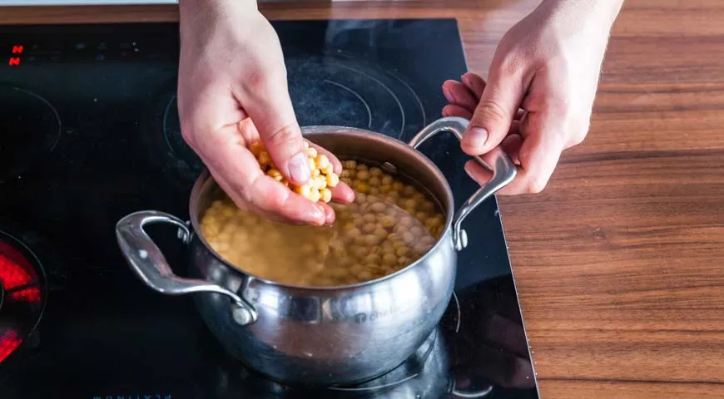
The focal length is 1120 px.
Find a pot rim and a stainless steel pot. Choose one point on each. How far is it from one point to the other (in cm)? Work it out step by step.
Pot rim: pixel (319, 132), depth ≈ 91.2 cm
Stainless steel pot: pixel (322, 313), depth ≈ 78.2 cm
Gap in the image plane ≈ 13.5 cm
Depth gap = 91.2 − 78.2 = 13.0 cm
Distance = √(gap in the image plane² + depth gap²) = √(13.5² + 13.0²) = 18.7 cm
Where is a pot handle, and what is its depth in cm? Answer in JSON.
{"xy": [159, 265], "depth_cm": 77.9}
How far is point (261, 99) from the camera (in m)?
0.847
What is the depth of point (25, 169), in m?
1.043
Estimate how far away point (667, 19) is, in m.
1.251
